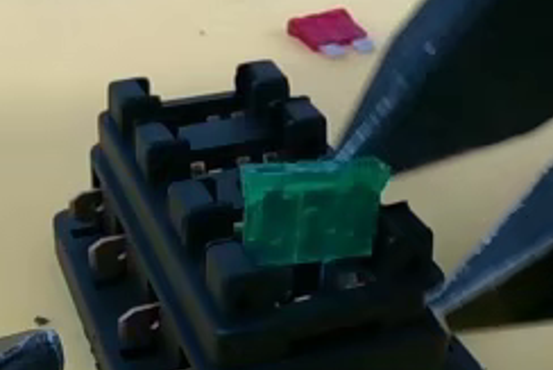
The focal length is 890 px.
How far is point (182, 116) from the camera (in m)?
0.152
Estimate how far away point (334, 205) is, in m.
0.111
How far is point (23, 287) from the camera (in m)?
0.159
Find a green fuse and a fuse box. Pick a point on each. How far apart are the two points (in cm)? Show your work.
Green fuse: pixel (316, 207), depth ≈ 11.1 cm
Fuse box: pixel (259, 303), depth ≈ 11.3 cm
Difference across the image ≈ 1.4 cm
Depth difference = 11.3 − 11.1 = 0.2 cm
Straight-line distance = √(difference across the image² + depth difference²) = √(1.4² + 0.2²) = 1.4 cm
